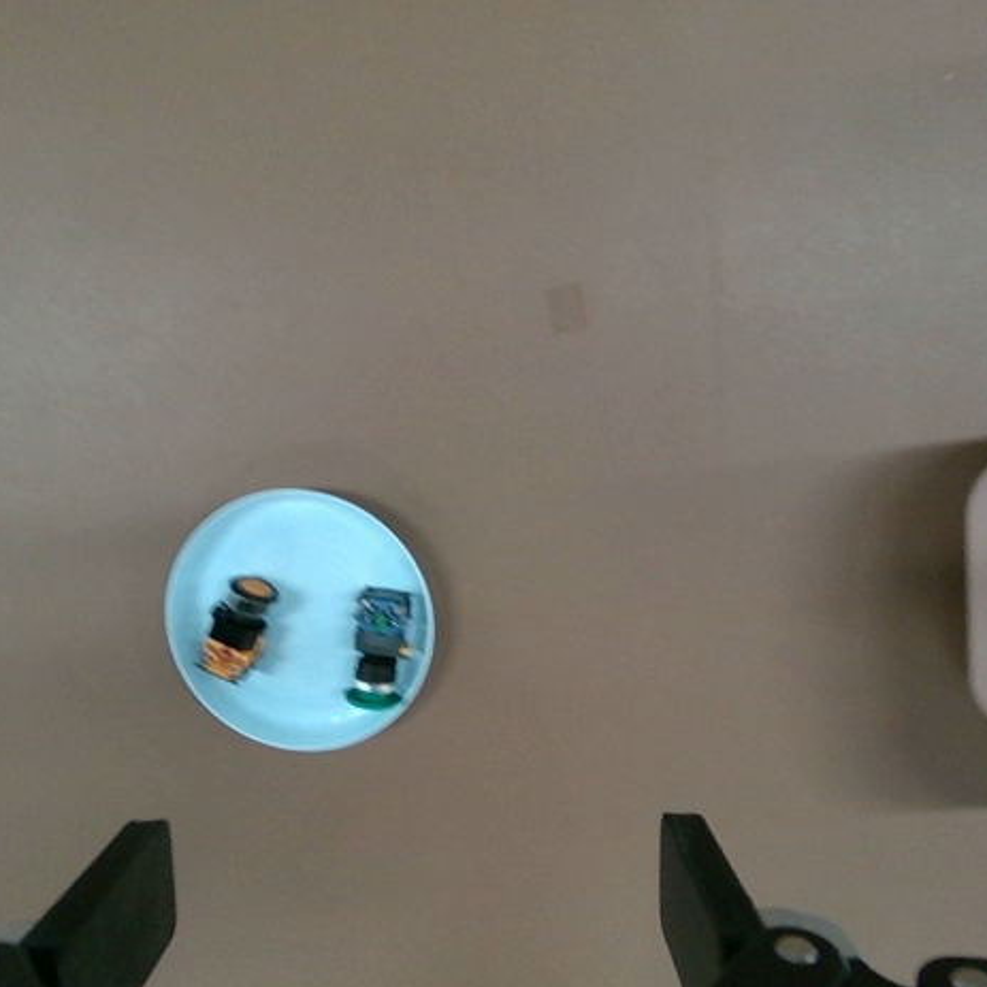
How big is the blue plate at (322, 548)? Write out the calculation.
Real size ≈ 18.7 cm
Edges: (203, 523), (397, 718)
Size in pixels = √((397 - 203)² + (718 - 523)²) = 275 px
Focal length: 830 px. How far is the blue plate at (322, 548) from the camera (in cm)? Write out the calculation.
Distance from the camera = focal length · real size / size in pixels = 830 · 18.7 / 275 = 56.4 cm
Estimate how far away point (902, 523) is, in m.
0.539
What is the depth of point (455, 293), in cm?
53.5
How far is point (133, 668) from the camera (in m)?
0.597
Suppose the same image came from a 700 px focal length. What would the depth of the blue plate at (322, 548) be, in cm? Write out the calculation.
Distance from the camera = focal length · real size / size in pixels = 700 · 18.7 / 275 = 47.6 cm
